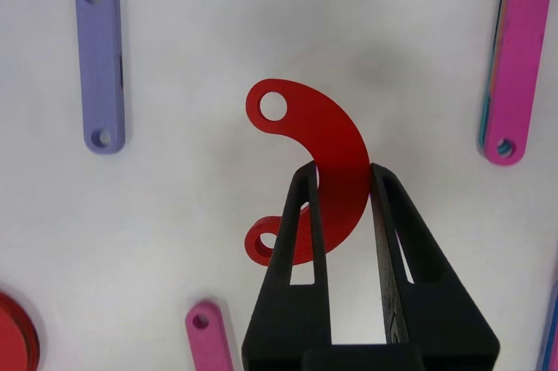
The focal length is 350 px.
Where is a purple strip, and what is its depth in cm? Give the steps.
Position in the image: (101, 80)
Endpoints: (80, 77), (122, 75)
Span in the image = √((122 − 80)² + (77 − 75)²) = 42 px
Actual span ≈ 2.1 cm
Depth = focal length × actual span / span in the image = 350 × 2.1 / 42 = 17.5 cm
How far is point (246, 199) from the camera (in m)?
0.19
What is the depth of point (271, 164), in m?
0.18
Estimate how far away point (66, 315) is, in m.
0.19
